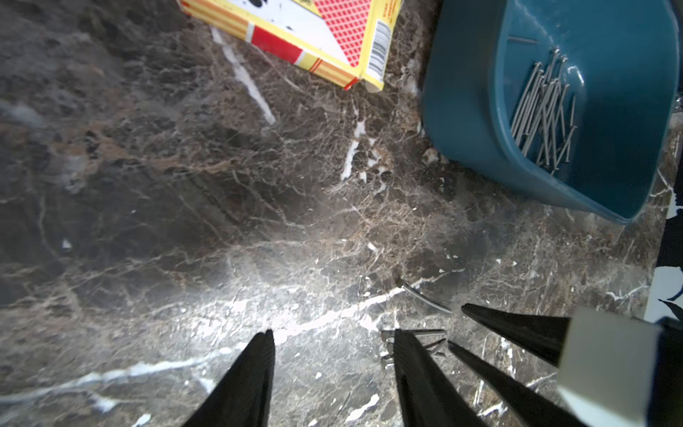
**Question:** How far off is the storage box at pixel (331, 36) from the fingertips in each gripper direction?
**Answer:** left 2 mm; up 106 mm; forward 87 mm

